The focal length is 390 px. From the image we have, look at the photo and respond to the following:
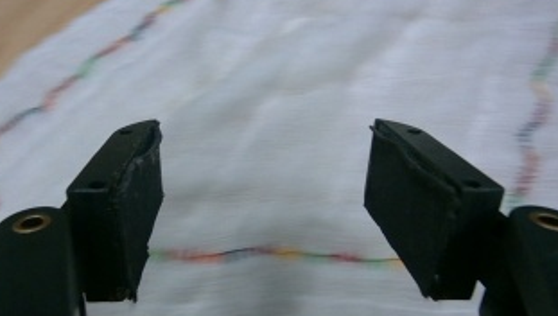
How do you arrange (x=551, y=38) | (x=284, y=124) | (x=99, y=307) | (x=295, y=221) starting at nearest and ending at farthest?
1. (x=99, y=307)
2. (x=295, y=221)
3. (x=284, y=124)
4. (x=551, y=38)

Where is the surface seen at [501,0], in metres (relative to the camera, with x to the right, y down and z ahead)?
(0.119, -0.084, 0.222)

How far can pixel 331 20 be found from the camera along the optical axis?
20.4 centimetres

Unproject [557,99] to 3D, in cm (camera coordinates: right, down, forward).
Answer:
(12.6, -2.7, 19.2)

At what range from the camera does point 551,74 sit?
0.199 meters

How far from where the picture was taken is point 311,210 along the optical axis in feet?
0.501

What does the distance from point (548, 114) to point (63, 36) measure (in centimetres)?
23.1

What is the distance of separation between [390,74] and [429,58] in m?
0.024

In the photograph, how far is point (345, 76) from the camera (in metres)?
0.186

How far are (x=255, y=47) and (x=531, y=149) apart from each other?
12.9 centimetres

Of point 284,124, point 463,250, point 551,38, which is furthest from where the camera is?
point 551,38

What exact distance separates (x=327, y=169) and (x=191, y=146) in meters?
0.057

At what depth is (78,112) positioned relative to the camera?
16.4 centimetres

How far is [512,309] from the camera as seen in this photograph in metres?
0.068

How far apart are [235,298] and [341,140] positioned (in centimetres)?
7.8

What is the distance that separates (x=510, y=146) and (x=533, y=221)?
120 millimetres

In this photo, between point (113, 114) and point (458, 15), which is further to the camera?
point (458, 15)

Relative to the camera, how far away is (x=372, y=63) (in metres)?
0.192

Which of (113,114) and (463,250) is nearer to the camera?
(463,250)

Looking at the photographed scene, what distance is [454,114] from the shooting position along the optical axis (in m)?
0.182

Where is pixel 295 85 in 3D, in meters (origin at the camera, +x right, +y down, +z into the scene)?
(0.007, -0.033, 0.181)

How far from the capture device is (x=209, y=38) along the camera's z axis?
0.623 ft
